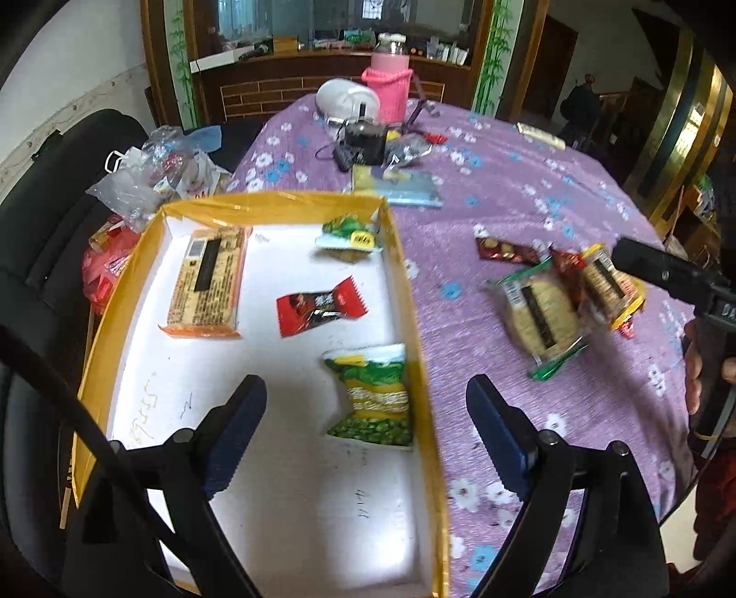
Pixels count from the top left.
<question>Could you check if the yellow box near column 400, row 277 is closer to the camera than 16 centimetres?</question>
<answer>no</answer>
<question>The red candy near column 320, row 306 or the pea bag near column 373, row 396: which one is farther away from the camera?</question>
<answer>Of the pair the red candy near column 320, row 306 and the pea bag near column 373, row 396, the one farther out is the red candy.</answer>
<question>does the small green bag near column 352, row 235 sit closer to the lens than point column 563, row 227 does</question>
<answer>yes</answer>
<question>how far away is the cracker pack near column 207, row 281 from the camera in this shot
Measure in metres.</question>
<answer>From where the picture was taken, the cracker pack near column 207, row 281 is about 0.200 metres away.</answer>
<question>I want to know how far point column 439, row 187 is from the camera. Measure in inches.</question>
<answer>Relative to the camera, point column 439, row 187 sits at a depth of 13.6 inches.</answer>
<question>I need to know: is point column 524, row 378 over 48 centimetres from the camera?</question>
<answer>no</answer>
